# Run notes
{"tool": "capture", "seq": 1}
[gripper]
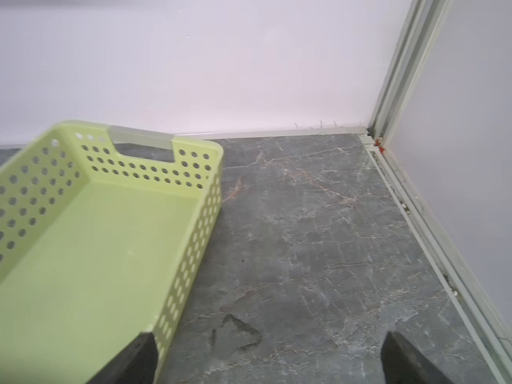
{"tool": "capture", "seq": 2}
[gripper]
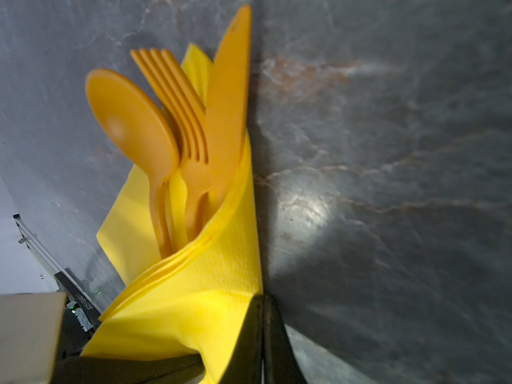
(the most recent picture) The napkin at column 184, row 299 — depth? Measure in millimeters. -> 111 mm.
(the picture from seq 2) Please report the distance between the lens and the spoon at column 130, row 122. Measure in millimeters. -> Around 85 mm.
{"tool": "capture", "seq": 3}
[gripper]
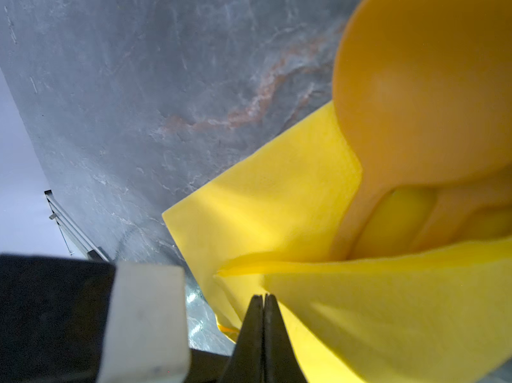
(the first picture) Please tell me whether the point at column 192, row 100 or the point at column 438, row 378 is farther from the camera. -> It's the point at column 192, row 100.
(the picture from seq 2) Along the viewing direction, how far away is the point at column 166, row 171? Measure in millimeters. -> The depth is 92 mm.
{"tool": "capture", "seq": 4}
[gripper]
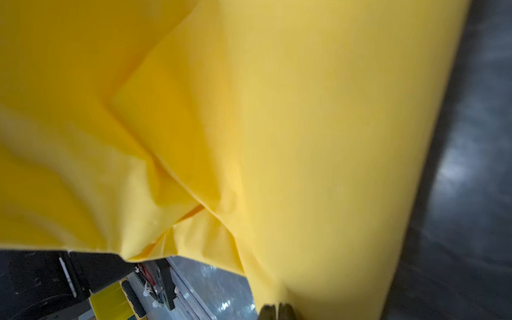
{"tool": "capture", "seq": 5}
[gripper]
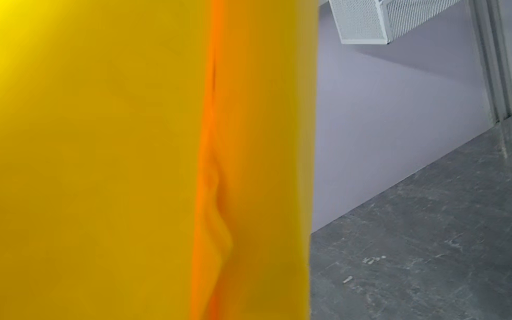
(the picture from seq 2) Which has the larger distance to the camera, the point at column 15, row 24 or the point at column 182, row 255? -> The point at column 15, row 24 is farther.
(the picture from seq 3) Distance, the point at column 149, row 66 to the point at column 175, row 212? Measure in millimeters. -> That's roughly 86 mm.
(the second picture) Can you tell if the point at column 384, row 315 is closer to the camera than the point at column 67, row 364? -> yep
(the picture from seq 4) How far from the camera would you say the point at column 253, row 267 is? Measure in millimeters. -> Maybe 97 mm.
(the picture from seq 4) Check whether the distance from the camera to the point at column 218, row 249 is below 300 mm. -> yep
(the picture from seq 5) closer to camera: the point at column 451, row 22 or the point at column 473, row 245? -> The point at column 473, row 245, it seems.
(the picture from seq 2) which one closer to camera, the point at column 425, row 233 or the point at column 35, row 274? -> I'd say the point at column 425, row 233.
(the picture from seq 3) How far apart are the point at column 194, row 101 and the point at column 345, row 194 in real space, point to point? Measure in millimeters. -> Roughly 81 mm.
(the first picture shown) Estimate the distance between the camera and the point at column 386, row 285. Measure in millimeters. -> Close to 281 mm.
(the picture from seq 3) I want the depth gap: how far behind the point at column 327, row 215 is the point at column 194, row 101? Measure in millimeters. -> I'd say 25 mm.
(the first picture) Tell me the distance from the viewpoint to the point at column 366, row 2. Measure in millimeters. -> 372 mm or so.
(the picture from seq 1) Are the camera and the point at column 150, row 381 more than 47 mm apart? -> yep
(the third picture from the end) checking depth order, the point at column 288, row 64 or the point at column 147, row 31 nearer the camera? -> That's the point at column 288, row 64.
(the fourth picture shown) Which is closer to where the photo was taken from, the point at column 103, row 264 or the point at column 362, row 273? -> That would be the point at column 362, row 273.
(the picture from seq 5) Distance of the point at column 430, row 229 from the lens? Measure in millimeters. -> Somewhere near 611 mm.
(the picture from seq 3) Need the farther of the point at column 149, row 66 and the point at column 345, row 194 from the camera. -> The point at column 149, row 66, I'd say.
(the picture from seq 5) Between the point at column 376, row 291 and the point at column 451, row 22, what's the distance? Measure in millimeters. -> approx 529 mm
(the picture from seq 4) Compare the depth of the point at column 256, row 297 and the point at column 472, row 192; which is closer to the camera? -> The point at column 472, row 192 is nearer.
